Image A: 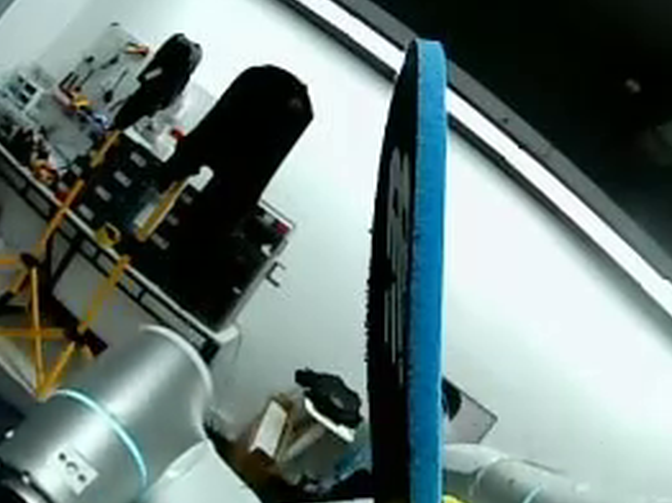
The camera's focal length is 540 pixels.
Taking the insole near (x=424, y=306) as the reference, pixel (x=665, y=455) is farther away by 3.08 m.
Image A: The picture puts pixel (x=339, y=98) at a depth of 3.28 m.
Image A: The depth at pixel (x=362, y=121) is 3.28 m.
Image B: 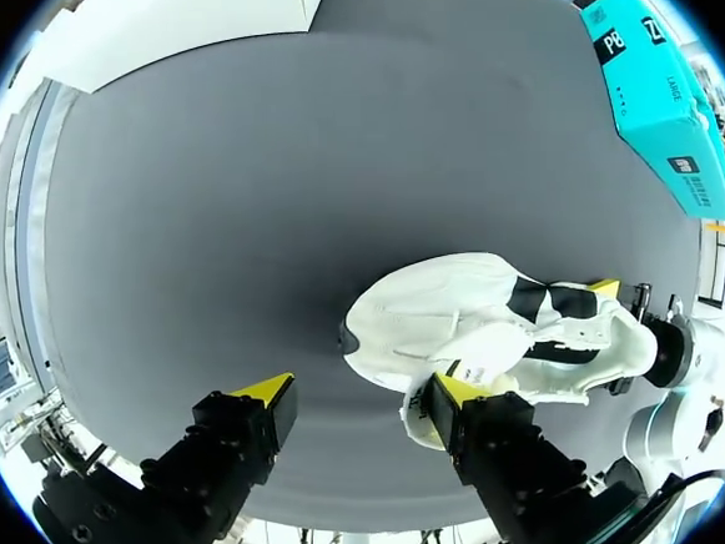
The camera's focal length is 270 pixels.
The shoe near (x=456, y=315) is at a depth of 0.16 m.
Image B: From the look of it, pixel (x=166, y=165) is 0.19 m from the camera.
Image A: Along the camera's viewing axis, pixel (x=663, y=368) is 3.24 m out.
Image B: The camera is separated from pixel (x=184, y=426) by 0.23 m.
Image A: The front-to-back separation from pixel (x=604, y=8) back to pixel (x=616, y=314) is 0.76 m.
